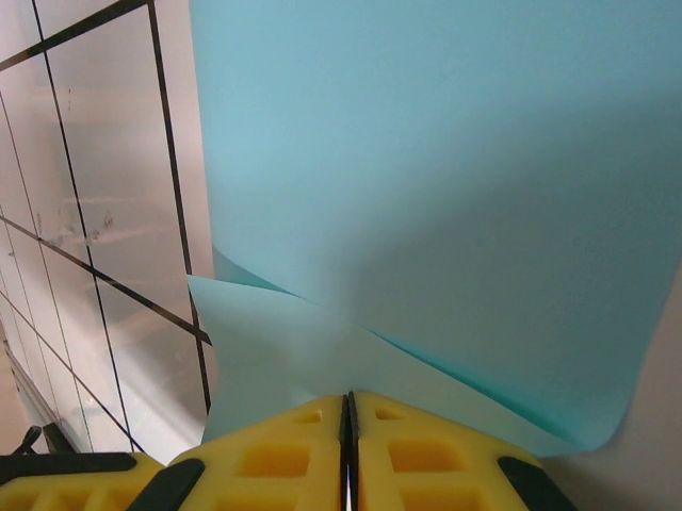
Prompt: The point at (570, 59) and the point at (111, 76): distance in centimetres? Return JSON.
Response: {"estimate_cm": 14.1}

Prompt: In this picture, how far from the camera is the point at (199, 417) in centimetres? Return JSON.
Response: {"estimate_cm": 16.0}

Prompt: Looking at this photo, what's the depth of the point at (549, 445) in centimetres? Return JSON.
Response: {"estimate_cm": 6.4}

Prompt: How far does the camera sit from the point at (97, 376) in centimetres? Return JSON.
Response: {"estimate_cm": 25.4}

Prompt: closer to camera: the point at (111, 76) or the point at (32, 31)? Return JSON.
Response: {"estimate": "point at (111, 76)"}

Prompt: Length of the straight line joining the point at (32, 31) and the point at (199, 417) in centimetres? Return JSON.
Response: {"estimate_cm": 17.8}

